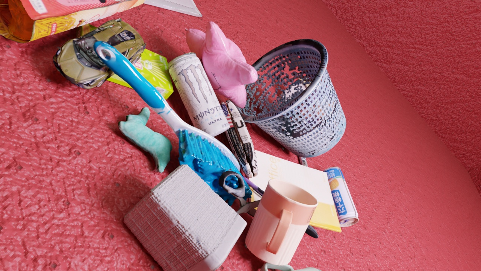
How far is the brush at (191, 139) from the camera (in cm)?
50.6
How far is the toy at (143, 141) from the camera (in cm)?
51.1
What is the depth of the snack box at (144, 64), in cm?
56.8
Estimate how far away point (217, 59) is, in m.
0.618
